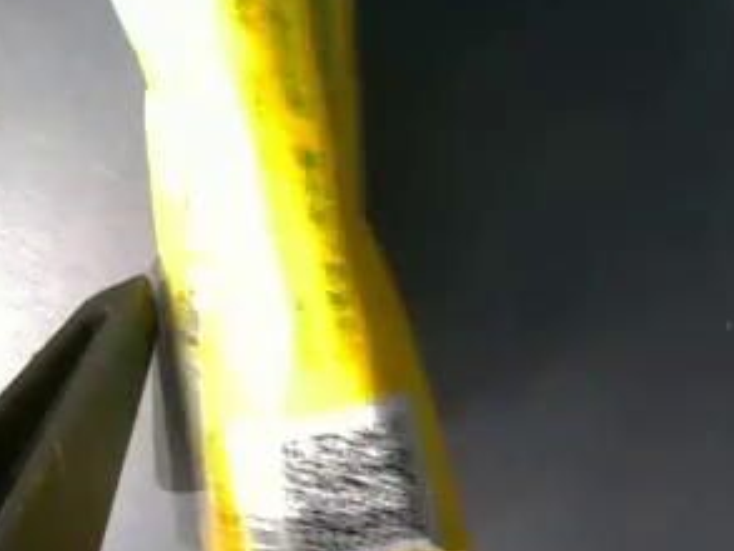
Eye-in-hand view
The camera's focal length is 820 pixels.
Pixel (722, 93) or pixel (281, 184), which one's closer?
pixel (281, 184)
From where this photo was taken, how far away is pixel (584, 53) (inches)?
5.6
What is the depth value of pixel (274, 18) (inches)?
3.7
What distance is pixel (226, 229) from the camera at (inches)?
3.8
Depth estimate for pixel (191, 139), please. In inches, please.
3.9
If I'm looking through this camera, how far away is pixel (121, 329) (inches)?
4.5
